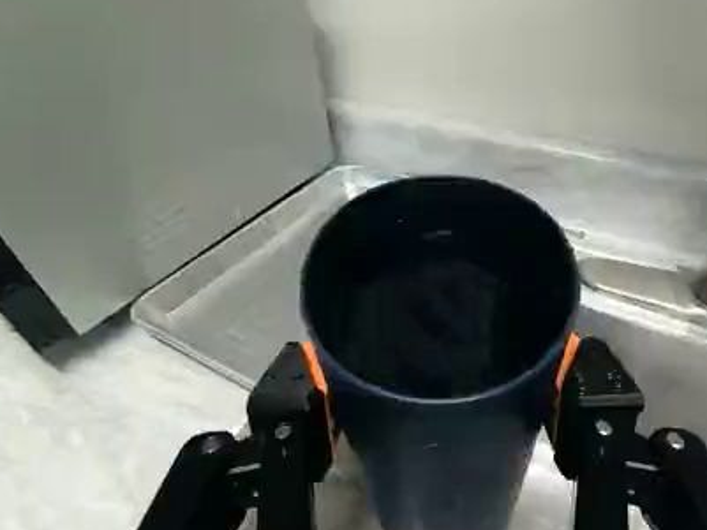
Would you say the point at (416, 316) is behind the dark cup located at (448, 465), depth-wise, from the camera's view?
Yep.
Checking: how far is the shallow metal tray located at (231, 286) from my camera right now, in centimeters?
47.4 centimeters or so.
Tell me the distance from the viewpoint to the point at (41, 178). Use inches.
I'd estimate 13.5 inches.
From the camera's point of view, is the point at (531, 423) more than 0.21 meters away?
Nope.
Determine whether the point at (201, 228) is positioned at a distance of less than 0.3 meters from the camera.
Nope.
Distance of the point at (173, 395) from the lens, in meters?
Looks like 0.377 meters.
